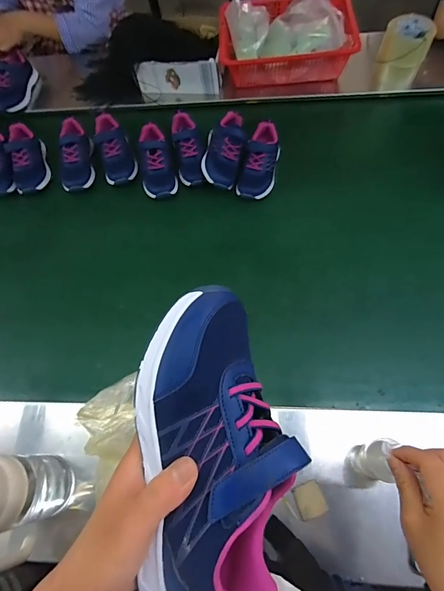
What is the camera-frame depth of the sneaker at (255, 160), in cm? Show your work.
Edges: (272, 122), (250, 199)
Real span parallel to the image plane ≈ 18.3 cm
Span in the image = √((272 - 250)² + (199 - 122)²) = 80 px
Focal length ≈ 350 px
Distance from the camera = focal length × real span / span in the image = 350 × 18.3 / 80 = 80.1 cm
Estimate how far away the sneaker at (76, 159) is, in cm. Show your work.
Edges: (72, 117), (78, 191)
Real span parallel to the image plane ≈ 18.3 cm
Span in the image = √((78 - 72)² + (191 - 117)²) = 74 px
Distance from the camera = focal length × real span / span in the image = 350 × 18.3 / 74 = 86.6 cm
